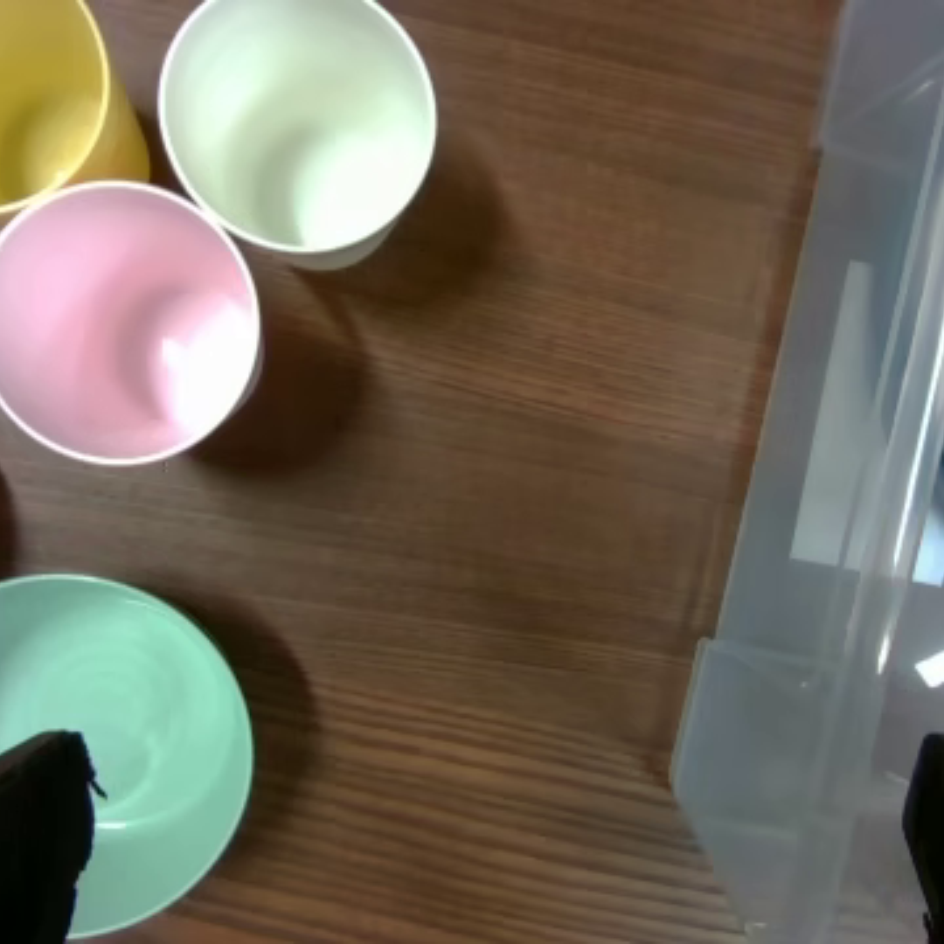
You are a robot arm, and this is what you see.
In a 1x2 grid whose cells are indexed by decreasing x, which cell contains the pale pink bowl at pixel (x=116, y=302), column 1 or column 0?
=> column 1
If this photo were flipped top-to-bottom, on which side would the green bowl at pixel (x=59, y=651) appear, right or left?
=> left
